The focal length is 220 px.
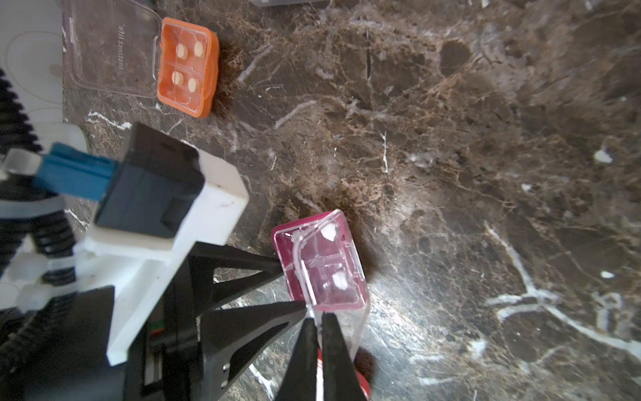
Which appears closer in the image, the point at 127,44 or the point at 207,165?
the point at 207,165

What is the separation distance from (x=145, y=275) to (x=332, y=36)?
17.1 centimetres

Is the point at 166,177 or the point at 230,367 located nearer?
the point at 166,177

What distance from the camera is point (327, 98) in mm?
164

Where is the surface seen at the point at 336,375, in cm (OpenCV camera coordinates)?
(0.5, 4.7, 6.4)

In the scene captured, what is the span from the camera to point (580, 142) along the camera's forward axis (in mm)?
112

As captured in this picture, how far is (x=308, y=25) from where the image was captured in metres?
0.162

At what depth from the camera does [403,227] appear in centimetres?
15.5

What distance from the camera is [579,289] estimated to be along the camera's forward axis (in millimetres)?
121

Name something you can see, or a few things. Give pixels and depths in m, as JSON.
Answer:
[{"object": "orange box", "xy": [187, 65], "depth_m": 0.209}]

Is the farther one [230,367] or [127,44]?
[127,44]

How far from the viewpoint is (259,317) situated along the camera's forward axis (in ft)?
0.452

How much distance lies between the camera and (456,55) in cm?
12.8

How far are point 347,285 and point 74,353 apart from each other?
0.149 metres

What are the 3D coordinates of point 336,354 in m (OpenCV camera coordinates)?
(0.005, 0.046, 0.072)

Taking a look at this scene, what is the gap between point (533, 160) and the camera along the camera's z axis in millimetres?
121

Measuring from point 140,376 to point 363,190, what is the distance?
151 mm

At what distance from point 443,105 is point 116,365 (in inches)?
8.40
